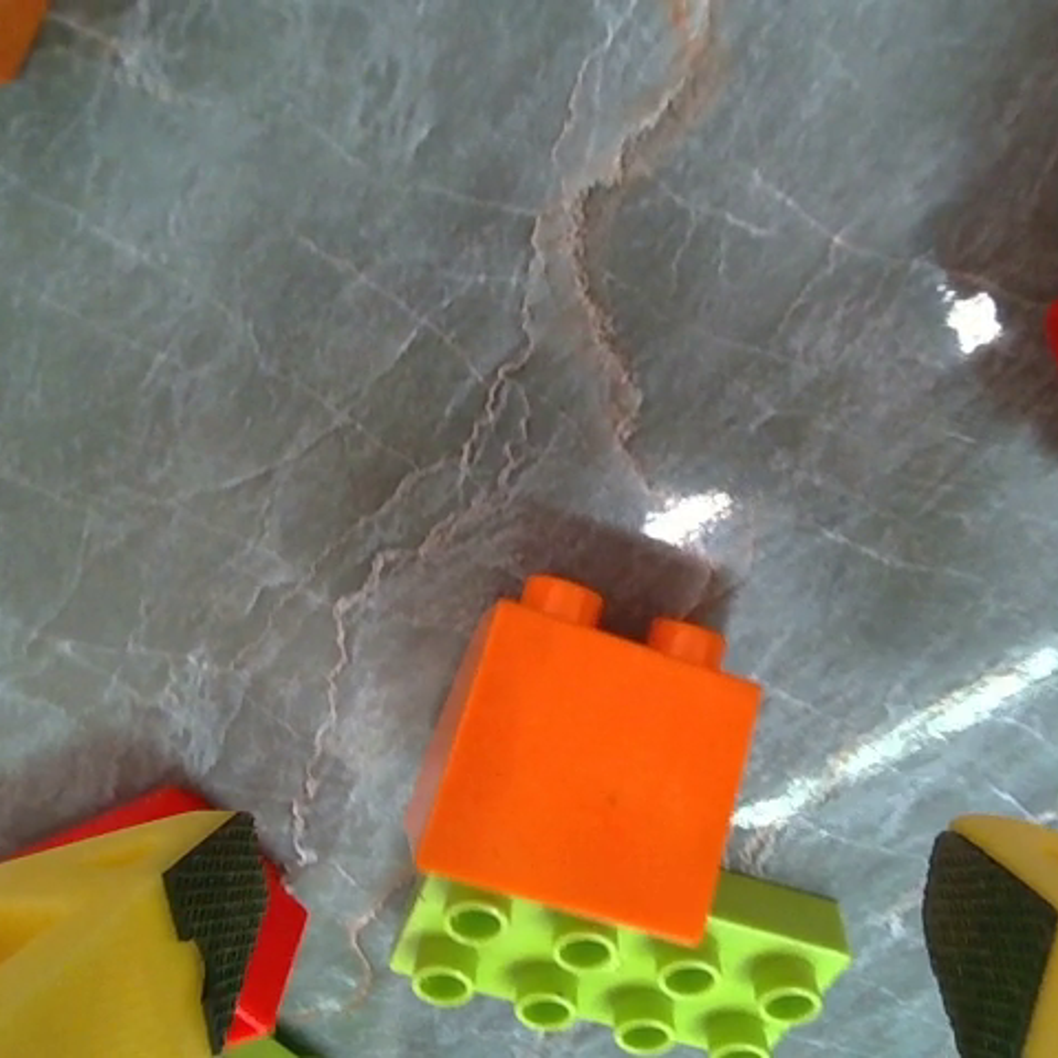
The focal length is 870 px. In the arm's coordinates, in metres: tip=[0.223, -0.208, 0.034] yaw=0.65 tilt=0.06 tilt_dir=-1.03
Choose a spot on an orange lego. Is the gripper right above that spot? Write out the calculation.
Orange lego: at (589, 772)
Where the gripper would land: (593, 851)
Offset right in the picture ~ -0.001 m
Offset up in the picture ~ 0.009 m
Picture right, in the arm's axes = (cos(yaw), sin(yaw)) = (cos(0.65), sin(0.65)) = (0.796, 0.605)
Picture up, in the arm's axes = (-sin(yaw), cos(yaw)) = (-0.605, 0.796)
Move = offset right * picture right + offset up * picture up = -0.001 * (0.796, 0.605) + 0.009 * (-0.605, 0.796) = (-0.006, 0.007) m
New position = tip + move = (0.223, -0.208) + (-0.006, 0.007) = (0.217, -0.201) m
Length of the move = sqrt((-0.006)**2 + 0.007**2) = 0.009 m
Lined up (within 0.02 m)? 0.009 < 0.02, so yes
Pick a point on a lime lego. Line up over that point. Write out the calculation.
Lime lego: at (627, 970)
Where the gripper would land: (593, 851)
Offset right in the picture ~ 0.004 m
Offset up in the picture ~ -0.046 m
Picture right, in the arm's axes = (cos(yaw), sin(yaw)) = (cos(0.65), sin(0.65)) = (0.796, 0.605)
Picture up, in the arm's axes = (-sin(yaw), cos(yaw)) = (-0.605, 0.796)
Move = offset right * picture right + offset up * picture up = 0.004 * (0.796, 0.605) + (-0.046) * (-0.605, 0.796) = (0.031, -0.034) m
New position = tip + move = (0.223, -0.208) + (0.031, -0.034) = (0.254, -0.242) m
Length of the move = sqrt(0.031**2 + (-0.034)**2) = 0.046 m
Lined up before moving (within 0.02 m)? 0.046 >= 0.02, so no
